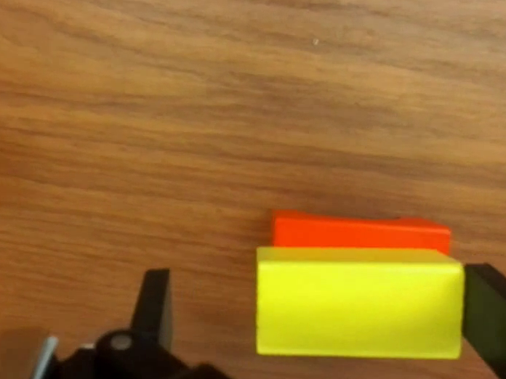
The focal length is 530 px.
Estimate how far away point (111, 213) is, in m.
0.226
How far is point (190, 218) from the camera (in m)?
0.225
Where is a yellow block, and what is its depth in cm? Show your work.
Location: (352, 301)
Opposite edges: (257, 300), (462, 304)
Size in the image = sqrt((462 - 257)^2 + (304 - 300)^2) = 205 px
Actual size: about 5.8 cm
Depth = focal length * actual size / size in the image = 530 * 5.8 / 205 = 15.0 cm
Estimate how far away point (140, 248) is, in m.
0.227
